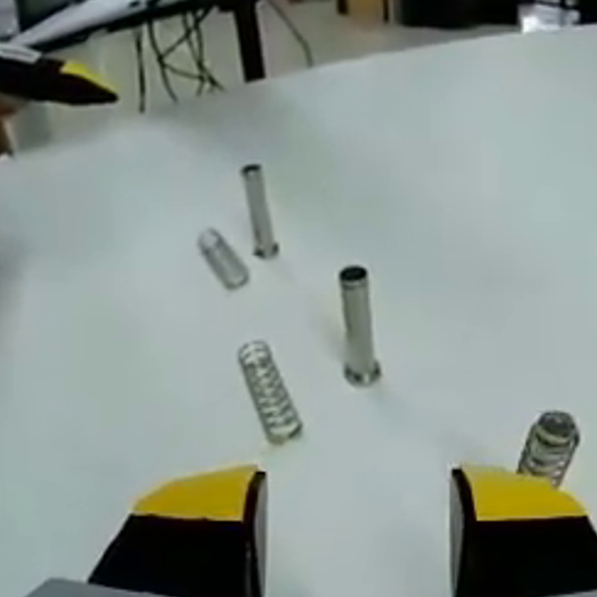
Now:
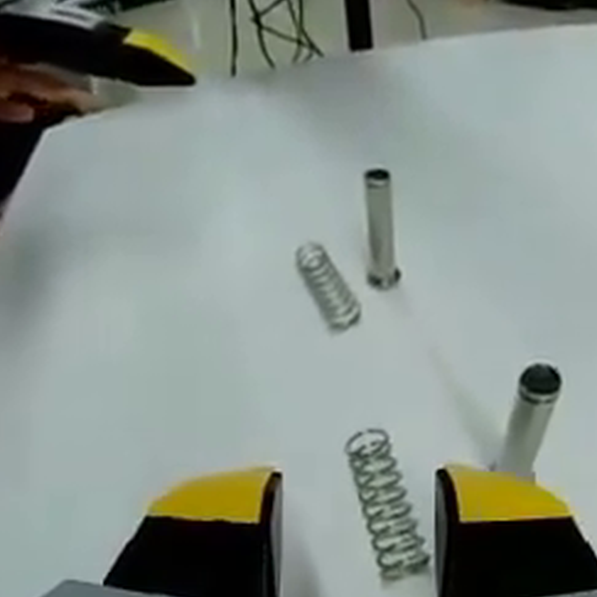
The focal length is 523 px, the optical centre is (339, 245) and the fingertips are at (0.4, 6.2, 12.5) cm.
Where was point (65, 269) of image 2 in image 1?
[17, 281]
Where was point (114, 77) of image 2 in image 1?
[54, 100]
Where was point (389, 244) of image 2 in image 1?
[267, 223]
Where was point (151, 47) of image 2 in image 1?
[83, 75]
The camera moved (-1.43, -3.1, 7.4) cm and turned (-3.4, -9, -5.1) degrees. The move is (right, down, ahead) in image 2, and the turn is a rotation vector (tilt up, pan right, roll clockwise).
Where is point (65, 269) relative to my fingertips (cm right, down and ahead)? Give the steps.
Match in image 1: (17, 281)
Lens distortion: too large to triangulate
Depth by eye ≈ 29.2 cm
Right of the camera ≈ -17.0 cm
Down from the camera ≈ 1.5 cm
Offset = (right, down, depth) - fingertips = (-17.0, 1.5, 29.2) - (0.4, 6.2, 12.5) = (-17.4, -4.7, 16.7) cm
If I closed now, would that point be between the fingertips? no
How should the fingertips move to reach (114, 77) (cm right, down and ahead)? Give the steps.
Match in image 1: (54, 100)
Lens distortion: too large to triangulate
Depth by eye ≈ 26.3 cm
Right of the camera ≈ -12.6 cm
Down from the camera ≈ -9.4 cm
Offset = (right, down, depth) - fingertips = (-12.6, -9.4, 26.3) - (0.4, 6.2, 12.5) = (-13.0, -15.6, 13.8) cm
If I closed now, would that point be between the fingertips? no
